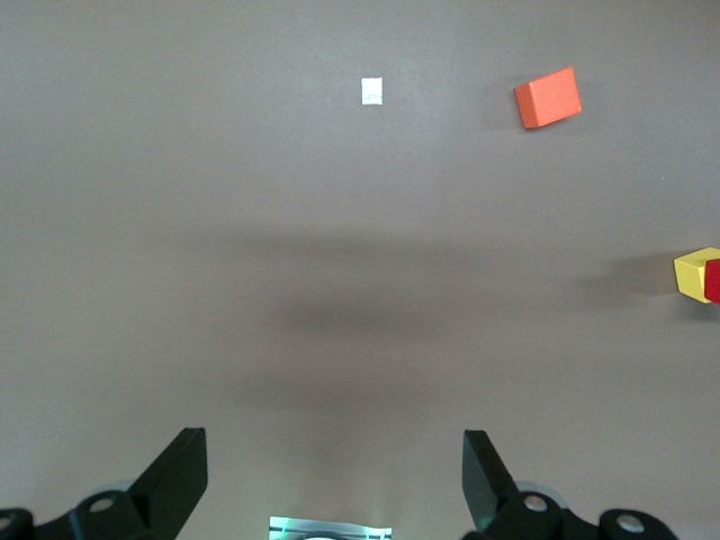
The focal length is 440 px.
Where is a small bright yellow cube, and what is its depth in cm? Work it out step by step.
Pixel: (689, 264)
Edge pixels: (689, 295), (698, 251)
Apparent size = sqrt((698 - 689)^2 + (295 - 251)^2) = 45 px
Actual size: about 5.8 cm
Distance = focal length * actual size / apparent size = 440 * 5.8 / 45 = 56.7 cm
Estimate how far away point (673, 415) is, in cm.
63.5
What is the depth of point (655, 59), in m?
0.505
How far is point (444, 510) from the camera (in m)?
0.686
